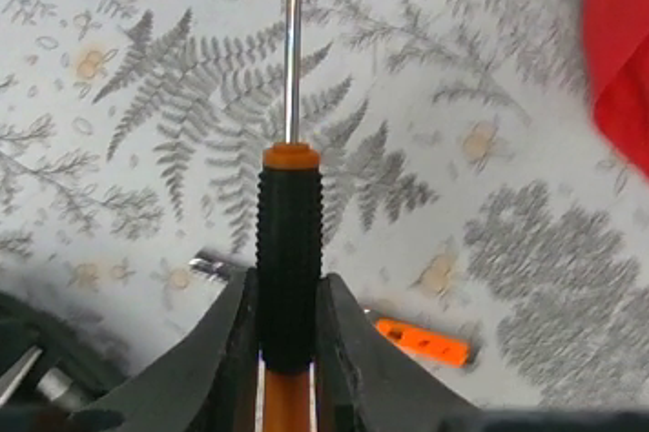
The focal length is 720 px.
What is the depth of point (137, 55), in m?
0.33
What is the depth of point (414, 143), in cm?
30.8
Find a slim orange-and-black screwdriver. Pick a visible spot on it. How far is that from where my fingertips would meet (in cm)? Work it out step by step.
Where the fingertips would meet: at (287, 290), depth ≈ 14.9 cm
Slim orange-and-black screwdriver: at (290, 175), depth ≈ 13.4 cm
Ahead = object depth - fingertip depth = 13.4 - 14.9 = -1.5 cm
Right of the fingertips ≈ 0.1 cm
Down from the fingertips ≈ -2.3 cm
Distance = √(ahead² + right² + down²) = √((-1.5)² + 0.1² + (-2.3)²) = 2.7 cm
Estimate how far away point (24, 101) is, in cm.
32.8
